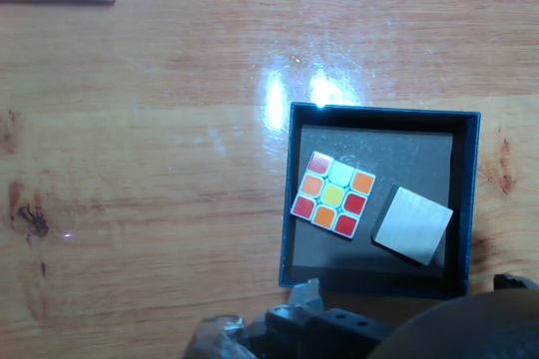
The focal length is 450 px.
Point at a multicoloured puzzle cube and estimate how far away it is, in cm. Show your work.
Position in the image: (335, 185)
Opposite edges: (302, 182), (364, 207)
Size in pixels = sqrt((364 - 302)^2 + (207 - 182)^2) = 67 px
True size: about 5.4 cm
Depth = focal length * true size / size in pixels = 450 * 5.4 / 67 = 36.3 cm
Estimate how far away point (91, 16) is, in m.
0.424
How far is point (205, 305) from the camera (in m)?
0.430
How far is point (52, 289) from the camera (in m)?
0.431
